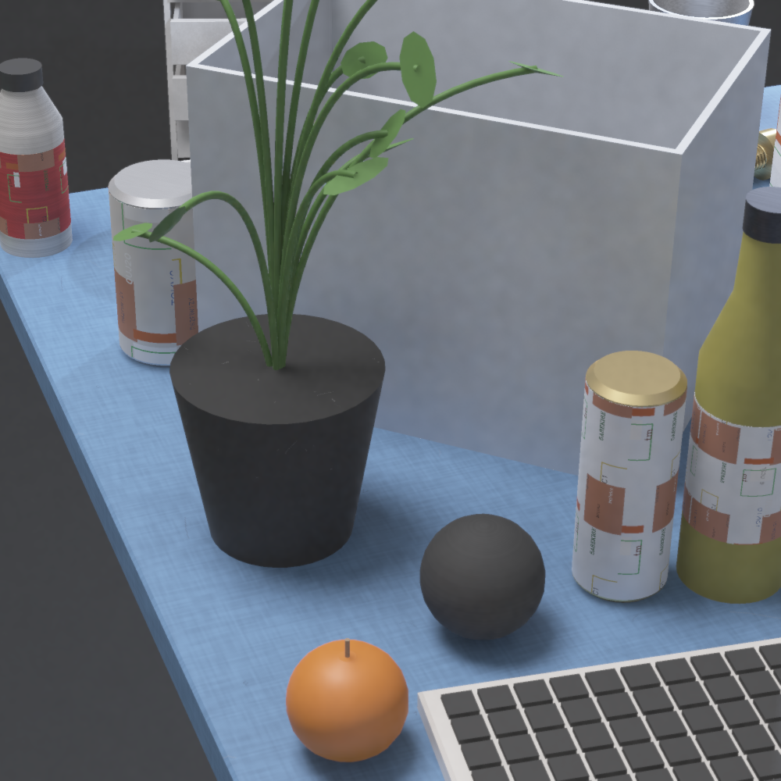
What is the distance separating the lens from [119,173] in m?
1.256

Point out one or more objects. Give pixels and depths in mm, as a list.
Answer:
- bottle (31,165): 1381 mm
- ball (482,576): 1012 mm

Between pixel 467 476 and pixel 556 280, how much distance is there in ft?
0.451

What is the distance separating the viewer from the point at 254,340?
43.66 inches

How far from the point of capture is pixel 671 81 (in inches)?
49.28

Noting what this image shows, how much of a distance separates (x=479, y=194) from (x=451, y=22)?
217 mm

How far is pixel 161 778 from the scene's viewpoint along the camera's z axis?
2250 mm

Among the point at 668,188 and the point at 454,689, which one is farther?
the point at 668,188

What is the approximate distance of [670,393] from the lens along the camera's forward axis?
101.5 centimetres

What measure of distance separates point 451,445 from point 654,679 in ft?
0.852

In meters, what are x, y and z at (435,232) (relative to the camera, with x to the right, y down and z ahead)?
(0.026, -0.092, 1.143)

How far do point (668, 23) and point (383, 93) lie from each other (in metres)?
0.209

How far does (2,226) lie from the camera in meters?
1.415

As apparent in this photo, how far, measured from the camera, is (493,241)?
1.130 meters

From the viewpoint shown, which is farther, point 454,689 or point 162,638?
point 162,638

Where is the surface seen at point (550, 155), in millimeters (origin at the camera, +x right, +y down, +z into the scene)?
(88, -130, 1089)

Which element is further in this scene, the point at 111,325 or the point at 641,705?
the point at 111,325

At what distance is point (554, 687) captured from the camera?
39.13 inches
